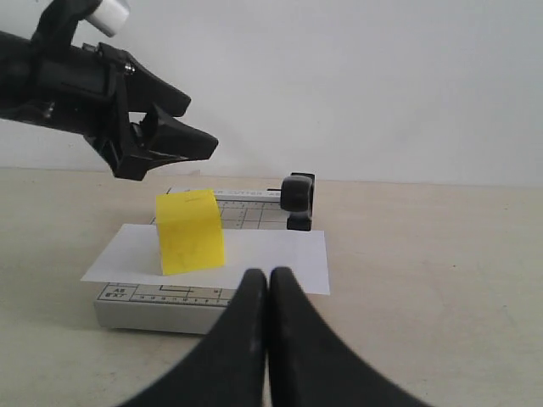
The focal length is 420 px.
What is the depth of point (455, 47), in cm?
57.7
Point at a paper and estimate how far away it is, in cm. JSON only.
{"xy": [189, 226], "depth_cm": 40.2}
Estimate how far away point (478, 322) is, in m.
0.406
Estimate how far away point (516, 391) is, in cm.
33.9
